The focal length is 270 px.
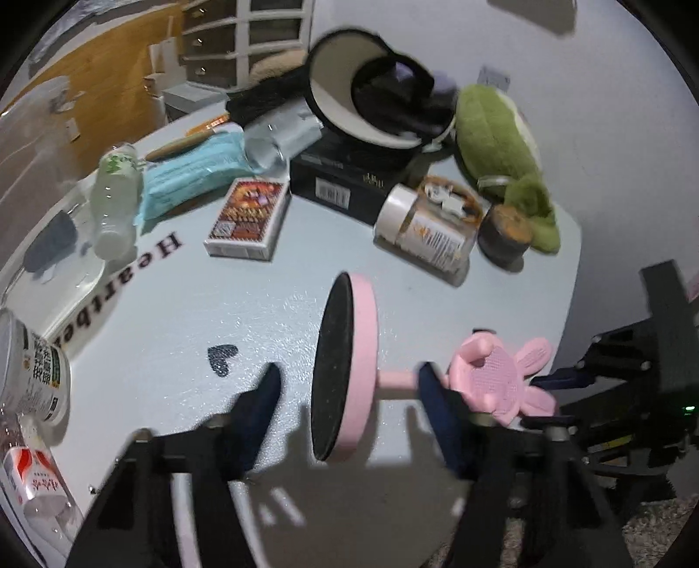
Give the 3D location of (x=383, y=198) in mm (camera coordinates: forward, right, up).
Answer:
(217, 31, 86)

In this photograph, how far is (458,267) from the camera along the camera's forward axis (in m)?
0.21

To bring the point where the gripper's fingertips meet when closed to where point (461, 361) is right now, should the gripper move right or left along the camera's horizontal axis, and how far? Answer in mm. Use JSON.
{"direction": "right", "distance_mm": 78}

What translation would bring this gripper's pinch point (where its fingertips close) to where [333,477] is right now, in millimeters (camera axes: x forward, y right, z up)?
(16, -9, -80)

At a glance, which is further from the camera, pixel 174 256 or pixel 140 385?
pixel 174 256

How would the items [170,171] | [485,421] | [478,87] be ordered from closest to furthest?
[485,421], [170,171], [478,87]

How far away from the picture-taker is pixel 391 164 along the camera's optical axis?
0.767 ft

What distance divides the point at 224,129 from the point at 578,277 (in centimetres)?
54.5

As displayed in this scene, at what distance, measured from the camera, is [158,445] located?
60 mm

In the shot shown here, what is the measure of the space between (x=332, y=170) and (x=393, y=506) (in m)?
0.27

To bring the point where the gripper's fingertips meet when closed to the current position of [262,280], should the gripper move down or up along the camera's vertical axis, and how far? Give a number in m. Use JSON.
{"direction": "up", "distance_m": 0.050}

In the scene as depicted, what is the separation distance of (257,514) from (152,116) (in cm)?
118.4

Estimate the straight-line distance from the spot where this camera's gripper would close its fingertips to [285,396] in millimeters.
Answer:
65

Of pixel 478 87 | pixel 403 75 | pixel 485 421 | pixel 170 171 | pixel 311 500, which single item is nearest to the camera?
pixel 485 421

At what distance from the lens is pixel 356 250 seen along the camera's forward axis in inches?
9.26

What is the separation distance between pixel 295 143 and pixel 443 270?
19.6cm

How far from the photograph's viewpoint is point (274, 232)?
0.23 metres

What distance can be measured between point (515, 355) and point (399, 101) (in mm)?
387

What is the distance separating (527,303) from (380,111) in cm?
36.2

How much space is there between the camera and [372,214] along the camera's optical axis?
0.24 meters

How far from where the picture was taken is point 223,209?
0.719 feet

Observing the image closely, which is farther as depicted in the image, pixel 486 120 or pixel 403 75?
pixel 403 75

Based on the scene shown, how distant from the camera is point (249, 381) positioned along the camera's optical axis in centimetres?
17.1

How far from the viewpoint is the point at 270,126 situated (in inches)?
9.54

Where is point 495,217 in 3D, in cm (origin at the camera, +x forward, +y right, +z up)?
(22.2, 14.2, 7.9)

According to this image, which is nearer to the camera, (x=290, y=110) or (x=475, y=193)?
(x=290, y=110)

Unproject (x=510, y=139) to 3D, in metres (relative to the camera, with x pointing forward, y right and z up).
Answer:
(0.225, 0.185, 0.183)
